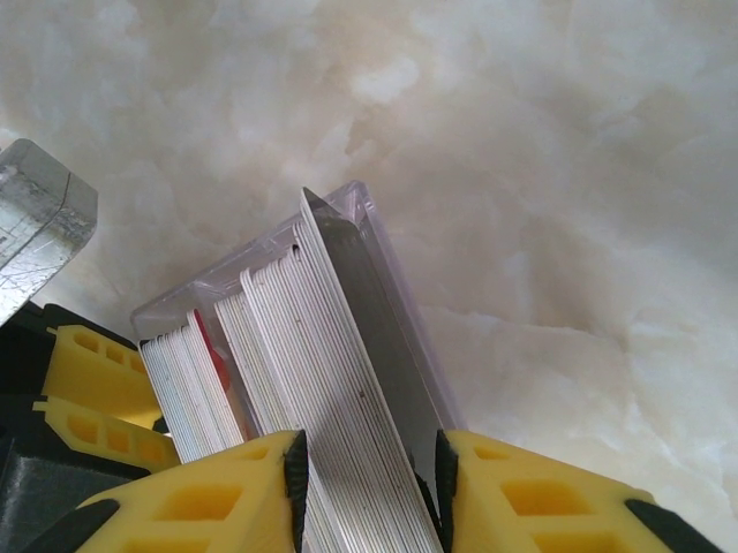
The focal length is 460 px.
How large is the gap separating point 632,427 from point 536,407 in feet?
0.10

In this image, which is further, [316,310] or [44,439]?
[44,439]

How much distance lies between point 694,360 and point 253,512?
151 millimetres

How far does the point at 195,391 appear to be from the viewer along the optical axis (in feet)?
0.45

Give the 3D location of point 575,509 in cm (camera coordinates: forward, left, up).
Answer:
(6.6, -3.0, -3.4)

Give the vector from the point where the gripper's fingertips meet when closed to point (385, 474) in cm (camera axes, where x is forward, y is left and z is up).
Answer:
(0.3, -0.3, -0.6)

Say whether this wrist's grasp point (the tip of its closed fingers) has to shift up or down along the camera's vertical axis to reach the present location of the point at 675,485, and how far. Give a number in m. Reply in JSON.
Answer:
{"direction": "down", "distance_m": 0.034}

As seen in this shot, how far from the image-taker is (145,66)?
0.20 m

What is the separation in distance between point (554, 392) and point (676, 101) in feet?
0.34

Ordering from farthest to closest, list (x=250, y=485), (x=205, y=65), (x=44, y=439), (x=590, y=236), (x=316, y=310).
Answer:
1. (x=205, y=65)
2. (x=590, y=236)
3. (x=44, y=439)
4. (x=316, y=310)
5. (x=250, y=485)

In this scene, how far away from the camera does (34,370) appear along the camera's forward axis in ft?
0.51

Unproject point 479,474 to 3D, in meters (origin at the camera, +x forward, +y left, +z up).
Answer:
(0.071, -0.017, -0.030)

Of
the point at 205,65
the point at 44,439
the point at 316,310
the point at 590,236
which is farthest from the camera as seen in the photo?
the point at 205,65

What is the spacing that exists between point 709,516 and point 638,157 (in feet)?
0.40

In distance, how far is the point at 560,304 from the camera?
159mm

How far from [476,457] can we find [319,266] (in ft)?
0.16

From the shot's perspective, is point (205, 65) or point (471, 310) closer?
point (471, 310)

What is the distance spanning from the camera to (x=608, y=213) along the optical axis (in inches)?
6.02

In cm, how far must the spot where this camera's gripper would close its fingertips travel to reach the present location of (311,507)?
3.4

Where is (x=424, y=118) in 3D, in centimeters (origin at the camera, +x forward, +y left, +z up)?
(16.9, -2.1, 6.1)

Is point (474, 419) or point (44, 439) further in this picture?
point (474, 419)

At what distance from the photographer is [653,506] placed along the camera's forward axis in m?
0.06

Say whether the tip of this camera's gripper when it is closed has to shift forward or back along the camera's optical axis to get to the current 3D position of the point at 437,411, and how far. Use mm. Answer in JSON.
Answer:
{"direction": "forward", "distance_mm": 81}

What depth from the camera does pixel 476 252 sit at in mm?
166

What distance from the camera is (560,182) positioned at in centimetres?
15.7

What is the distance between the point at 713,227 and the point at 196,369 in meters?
0.17

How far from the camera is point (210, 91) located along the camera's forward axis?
0.637 feet
